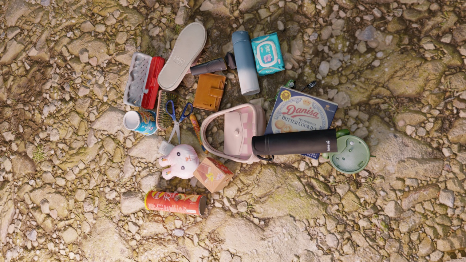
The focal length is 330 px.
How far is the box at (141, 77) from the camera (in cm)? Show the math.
Opposite edges: (147, 54), (135, 106)
Real size parallel to the image plane ≈ 19.6 cm
Size in pixels = √((147 - 135)² + (106 - 54)²) = 53 px
Depth = focal length × real size / size in pixels = 330 × 19.6 / 53 = 122.0 cm
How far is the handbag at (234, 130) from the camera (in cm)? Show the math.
Opposite edges: (200, 129), (265, 129)
Real size parallel to the image plane ≈ 22.2 cm
Size in pixels = 265 - 200 = 65 px
Depth = focal length × real size / size in pixels = 330 × 22.2 / 65 = 112.7 cm
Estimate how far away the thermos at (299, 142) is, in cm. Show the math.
Opposite edges: (251, 147), (336, 140)
Real size parallel to the image plane ≈ 25.2 cm
Size in pixels = √((336 - 251)² + (147 - 140)²) = 85 px
Depth = focal length × real size / size in pixels = 330 × 25.2 / 85 = 97.8 cm
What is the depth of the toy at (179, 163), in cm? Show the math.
Opposite edges: (158, 161), (199, 161)
Real size parallel to the image plane ≈ 14.4 cm
Size in pixels = 199 - 158 = 41 px
Depth = focal length × real size / size in pixels = 330 × 14.4 / 41 = 115.9 cm
